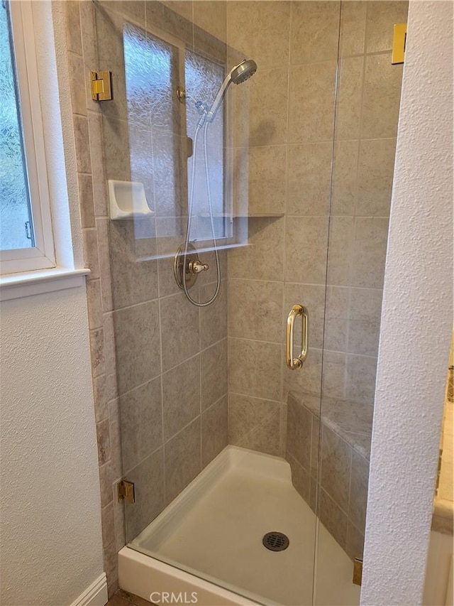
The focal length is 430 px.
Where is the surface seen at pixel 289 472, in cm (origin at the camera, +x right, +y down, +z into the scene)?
(30, 81, 204)

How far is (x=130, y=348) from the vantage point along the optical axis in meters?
1.61

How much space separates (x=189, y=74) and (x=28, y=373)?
1.25 m

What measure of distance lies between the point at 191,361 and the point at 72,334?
0.69m

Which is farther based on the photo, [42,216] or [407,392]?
[42,216]

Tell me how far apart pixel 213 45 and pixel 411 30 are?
1.49 meters

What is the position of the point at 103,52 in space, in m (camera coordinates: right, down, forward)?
(-0.40, -0.80, 1.38)

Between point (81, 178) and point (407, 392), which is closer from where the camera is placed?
point (407, 392)

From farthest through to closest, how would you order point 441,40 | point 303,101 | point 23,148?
point 303,101
point 23,148
point 441,40

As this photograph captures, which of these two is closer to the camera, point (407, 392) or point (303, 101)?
point (407, 392)

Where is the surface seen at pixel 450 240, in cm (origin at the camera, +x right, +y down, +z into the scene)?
(25, -7, 49)

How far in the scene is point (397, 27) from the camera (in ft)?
4.17

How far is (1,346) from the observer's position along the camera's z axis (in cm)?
114

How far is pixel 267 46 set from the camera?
1826mm

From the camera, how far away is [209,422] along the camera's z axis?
2.10m

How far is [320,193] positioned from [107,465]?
54.8 inches

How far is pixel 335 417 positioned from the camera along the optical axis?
1.65 m

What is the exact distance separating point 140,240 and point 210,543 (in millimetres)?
1251

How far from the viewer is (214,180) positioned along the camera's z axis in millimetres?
1875

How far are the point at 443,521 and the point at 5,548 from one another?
45.1 inches

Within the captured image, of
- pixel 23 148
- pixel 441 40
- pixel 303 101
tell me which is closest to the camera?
pixel 441 40

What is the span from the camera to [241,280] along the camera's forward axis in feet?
6.92

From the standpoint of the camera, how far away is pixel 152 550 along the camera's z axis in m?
1.67
